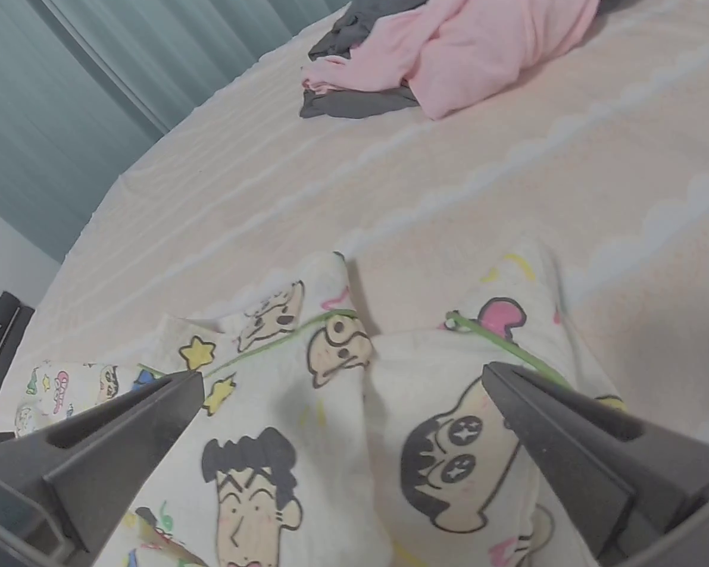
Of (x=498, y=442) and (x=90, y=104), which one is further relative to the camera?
(x=90, y=104)

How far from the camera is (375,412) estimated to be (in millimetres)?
106

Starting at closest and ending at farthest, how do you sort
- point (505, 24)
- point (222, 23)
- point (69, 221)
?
point (505, 24), point (222, 23), point (69, 221)

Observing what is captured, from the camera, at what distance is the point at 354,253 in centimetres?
17.5

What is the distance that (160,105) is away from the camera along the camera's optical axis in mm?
1165

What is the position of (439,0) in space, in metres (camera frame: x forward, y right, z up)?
(0.171, 0.071, 0.212)

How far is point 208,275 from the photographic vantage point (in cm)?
24.4

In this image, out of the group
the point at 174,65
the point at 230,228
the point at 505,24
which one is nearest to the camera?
the point at 505,24

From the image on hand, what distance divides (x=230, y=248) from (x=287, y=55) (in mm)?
681

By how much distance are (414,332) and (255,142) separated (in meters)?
0.355

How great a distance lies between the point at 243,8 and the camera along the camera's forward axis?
92.1 centimetres

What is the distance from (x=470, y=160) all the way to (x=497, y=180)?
0.026 metres

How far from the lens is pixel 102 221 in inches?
29.46

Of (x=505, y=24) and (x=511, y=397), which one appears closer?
(x=511, y=397)

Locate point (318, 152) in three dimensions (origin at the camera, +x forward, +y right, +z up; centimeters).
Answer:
(26.1, -3.3, 11.9)

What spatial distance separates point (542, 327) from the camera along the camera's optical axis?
4.12 inches

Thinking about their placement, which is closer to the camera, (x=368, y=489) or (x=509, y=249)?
(x=368, y=489)

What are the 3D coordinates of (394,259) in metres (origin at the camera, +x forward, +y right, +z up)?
(0.159, 0.021, 0.012)

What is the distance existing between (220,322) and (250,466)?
0.112 metres

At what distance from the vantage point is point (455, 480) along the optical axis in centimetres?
8.9

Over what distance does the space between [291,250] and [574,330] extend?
0.165m

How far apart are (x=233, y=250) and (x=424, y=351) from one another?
0.614ft

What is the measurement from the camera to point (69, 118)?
105.6 cm
